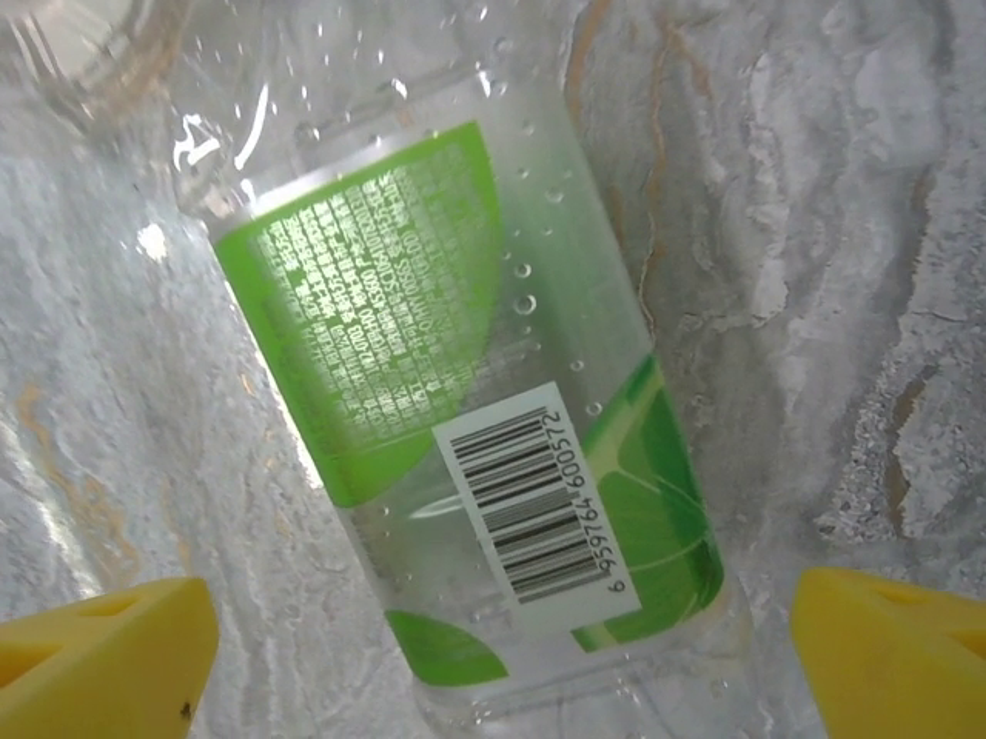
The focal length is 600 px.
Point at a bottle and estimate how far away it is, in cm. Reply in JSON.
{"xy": [389, 183], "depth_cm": 7.2}
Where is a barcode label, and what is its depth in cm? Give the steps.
Pixel: (512, 453)
Opposite edges: (480, 539), (598, 494)
Apparent span = √((598 − 480)² + (539 − 494)²) = 126 px
True span ≈ 1.7 cm
Distance = focal length × true span / apparent span = 600 × 1.7 / 126 = 8.1 cm
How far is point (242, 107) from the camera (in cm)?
12.5
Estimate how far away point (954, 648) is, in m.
0.064
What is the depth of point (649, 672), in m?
0.148
